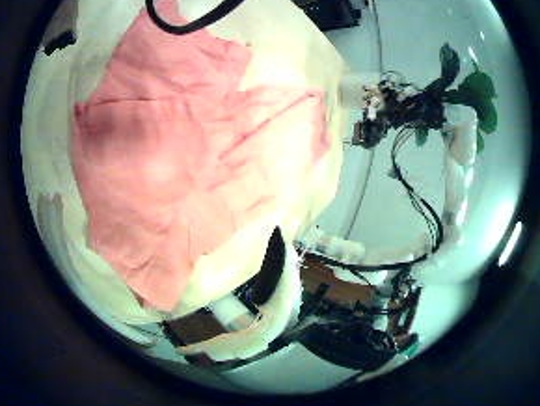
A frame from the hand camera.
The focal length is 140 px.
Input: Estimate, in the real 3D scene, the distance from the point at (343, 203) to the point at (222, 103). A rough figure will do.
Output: approximately 147 cm
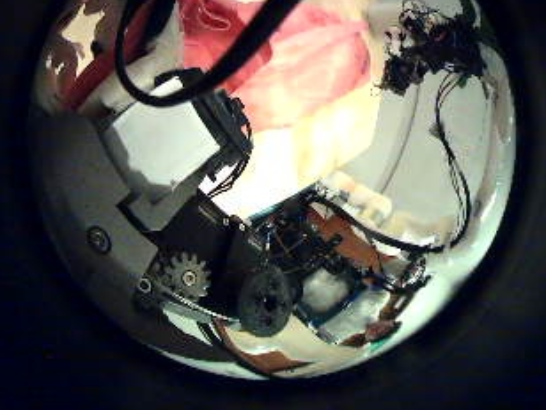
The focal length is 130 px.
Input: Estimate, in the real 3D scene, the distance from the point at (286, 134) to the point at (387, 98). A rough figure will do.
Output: approximately 105 cm
